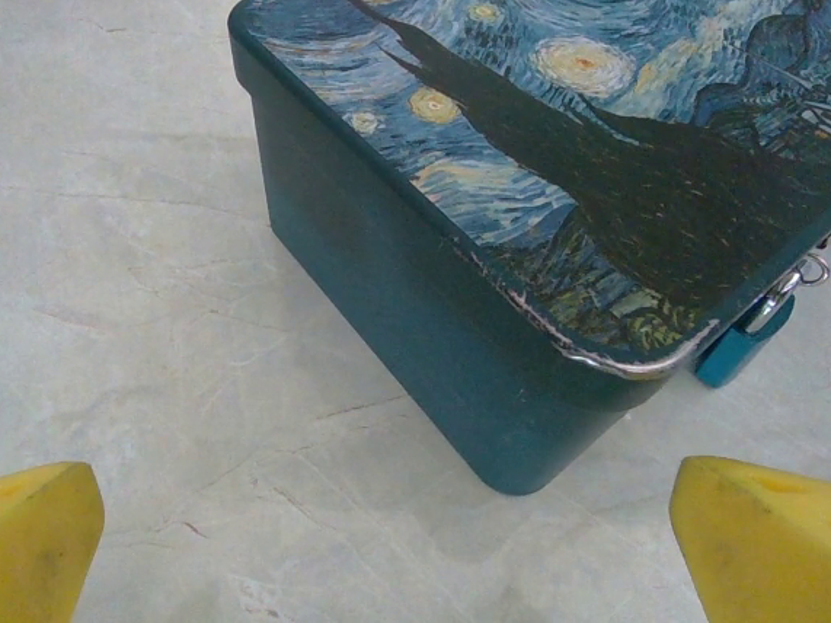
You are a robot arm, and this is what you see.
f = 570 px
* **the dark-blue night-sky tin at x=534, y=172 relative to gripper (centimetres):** right by 2.9, up by 4.2, forward by 3.8
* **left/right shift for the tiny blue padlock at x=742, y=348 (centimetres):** right by 9.8
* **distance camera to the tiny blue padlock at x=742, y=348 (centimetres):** 15.3
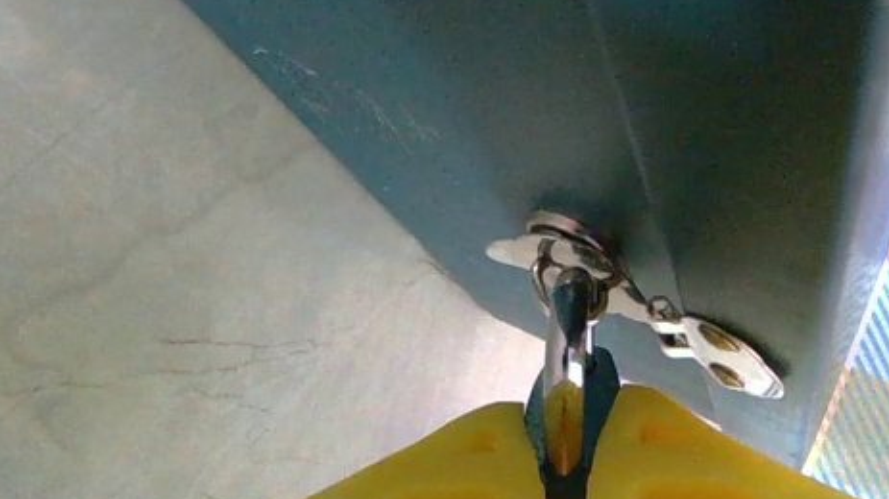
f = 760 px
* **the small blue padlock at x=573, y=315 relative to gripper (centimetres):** right by 0.1, up by 1.6, forward by 0.5
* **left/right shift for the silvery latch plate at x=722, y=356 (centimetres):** right by 2.2
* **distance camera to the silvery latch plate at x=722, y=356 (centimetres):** 10.3
